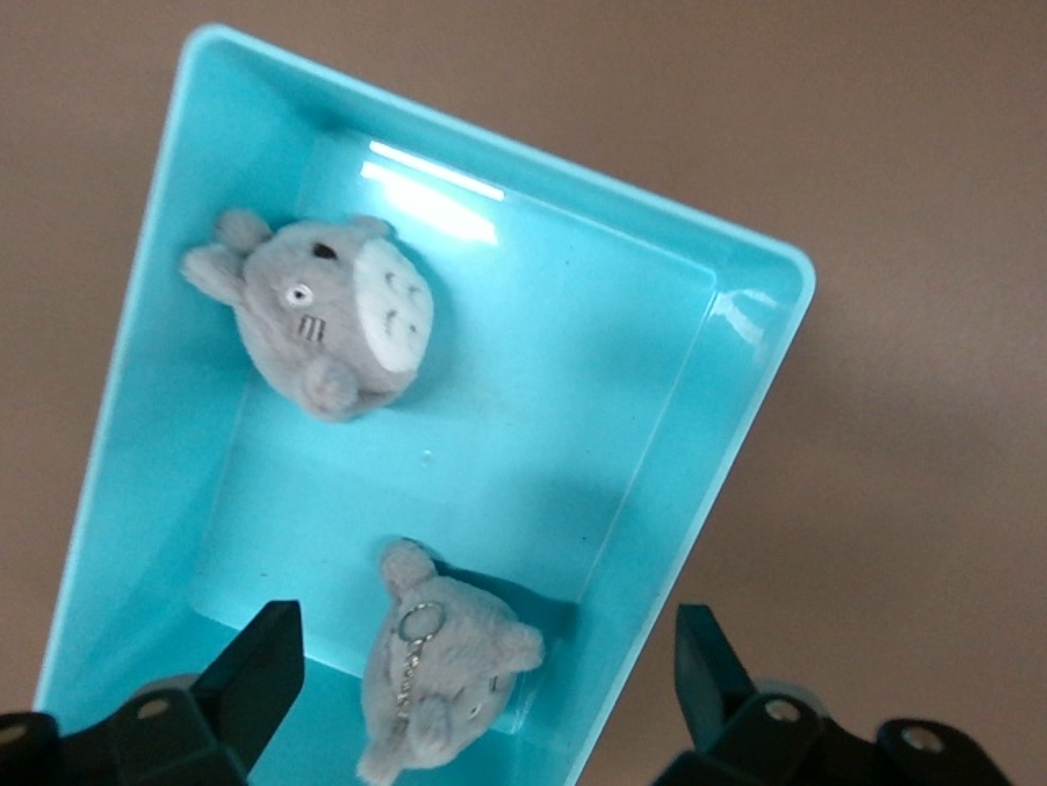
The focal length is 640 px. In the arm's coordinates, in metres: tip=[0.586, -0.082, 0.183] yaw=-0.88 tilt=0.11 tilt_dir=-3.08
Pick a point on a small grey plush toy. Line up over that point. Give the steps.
Small grey plush toy: at (332, 310)
Going straight down, the gripper lands at: (532, 451)
Offset right in the picture ≈ -0.077 m
Offset up in the picture ≈ 0.082 m
Picture right, in the arm's axes = (cos(yaw), sin(yaw)) = (cos(-0.88), sin(-0.88)) = (0.637, -0.771)
Picture up, in the arm's axes = (-sin(yaw), cos(yaw)) = (0.771, 0.637)
Move = offset right × picture right + offset up × picture up = -0.077 × (0.637, -0.771) + 0.082 × (0.771, 0.637) = (0.014, 0.112) m
Goal = tip + move = (0.586, -0.082) + (0.014, 0.112) = (0.600, 0.030) m
Distance to move = √(0.014² + 0.112²) = 0.113 m
Lined up before moving (within 0.02 m)? 0.113 ≥ 0.02, so no
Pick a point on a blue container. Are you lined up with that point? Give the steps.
Blue container: at (615, 326)
Going straight down, the gripper lands at: (532, 451)
Offset right in the picture ≈ 0.046 m
Offset up in the picture ≈ 0.068 m
Picture right, in the arm's axes = (cos(yaw), sin(yaw)) = (cos(-0.88), sin(-0.88)) = (0.637, -0.771)
Picture up, in the arm's axes = (-sin(yaw), cos(yaw)) = (0.771, 0.637)
Move = offset right × picture right + offset up × picture up = 0.046 × (0.637, -0.771) + 0.068 × (0.771, 0.637) = (0.082, 0.008) m
Goal = tip + move = (0.586, -0.082) + (0.082, 0.008) = (0.668, -0.074) m
Distance to move = √(0.082² + 0.008²) = 0.082 m
Lined up (within 0.02 m)? 0.082 ≥ 0.02, so no
